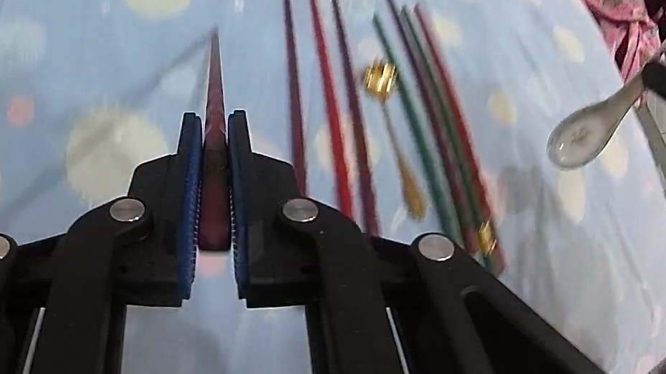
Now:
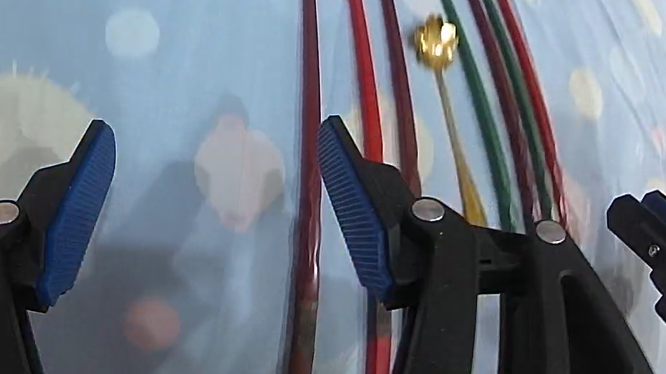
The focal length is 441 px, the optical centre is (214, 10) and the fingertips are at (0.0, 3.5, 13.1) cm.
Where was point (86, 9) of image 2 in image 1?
[145, 64]
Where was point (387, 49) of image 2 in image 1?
[346, 87]
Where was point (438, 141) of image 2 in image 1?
[383, 146]
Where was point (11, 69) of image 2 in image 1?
[103, 104]
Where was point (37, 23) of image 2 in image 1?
[114, 74]
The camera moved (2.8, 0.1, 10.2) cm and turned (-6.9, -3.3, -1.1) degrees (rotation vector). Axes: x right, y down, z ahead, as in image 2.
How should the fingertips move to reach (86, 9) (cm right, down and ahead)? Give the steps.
Same point in image 1: (145, 64)
Lens distortion: small
Corrected for the turn = (145, 64) rotated by (6.9, 3.3, 1.1) degrees = (171, 9)
Parallax in x = 171 − 86 = 85 px
Pixels from centre = 171 − 214 = -43 px
Depth = (focal length × move right − pixels from centre × move ahead) / parallax = (441 × 2.8 − (-43) × 10.2) / 85 = (1234.8 − (-438.6)) / 85 = 1673.4 / 85 = 19.7 cm
Right of the camera ≈ -5.9 cm
Down from the camera ≈ 0.0 cm
Offset = (right, down, depth) − fingertips = (-5.9, 0.0, 19.7) − (0.0, 3.5, 13.1) = (-5.9, -3.5, 6.6) cm
If I closed now, would that point be between the fingertips? no
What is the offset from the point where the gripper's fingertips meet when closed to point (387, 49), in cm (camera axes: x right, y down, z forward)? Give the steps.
Same point in image 1: (346, 87)
Lens distortion: too large to triangulate
Depth by eye ≈ 19.7 cm
Right of the camera ≈ 8.2 cm
Down from the camera ≈ 1.9 cm
Offset = (right, down, depth) − fingertips = (8.2, 1.9, 19.7) − (0.0, 3.5, 13.1) = (8.2, -1.6, 6.6) cm
If I closed now, would that point be between the fingertips? no
